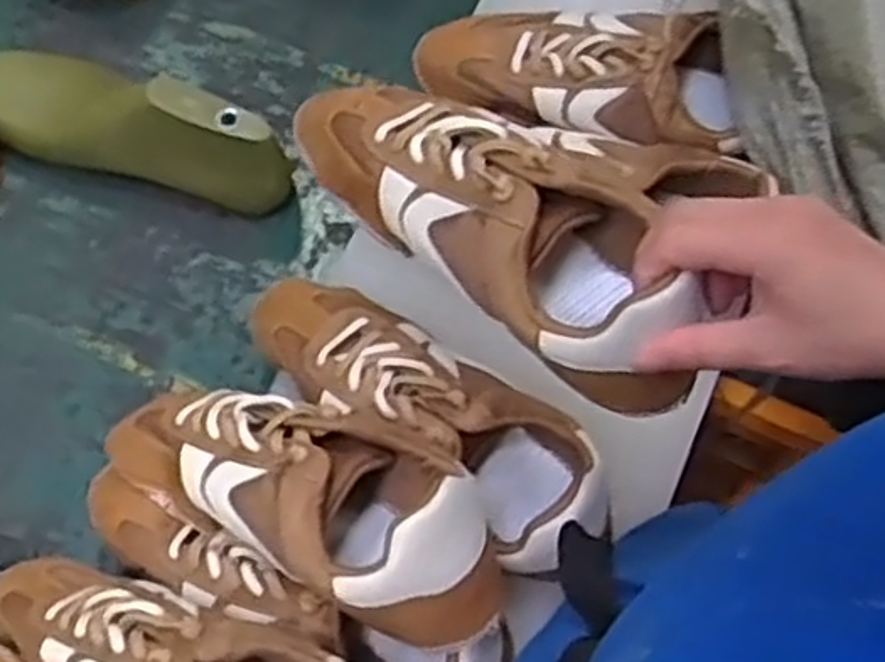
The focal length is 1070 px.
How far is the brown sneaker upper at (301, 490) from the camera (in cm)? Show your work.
Opposite edges: (92, 482), (503, 579)
Actual span ≈ 22.1 cm
Span in the image = √((503 − 92)² + (579 − 482)²) = 422 px
Depth = focal length × actual span ÷ span in the image = 1070 × 22.1 ÷ 422 = 56.0 cm
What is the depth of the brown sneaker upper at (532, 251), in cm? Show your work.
Opposite edges: (293, 128), (705, 300)
Actual span ≈ 21.7 cm
Span in the image = √((705 − 293)² + (300 − 128)²) = 446 px
Depth = focal length × actual span ÷ span in the image = 1070 × 21.7 ÷ 446 = 52.1 cm
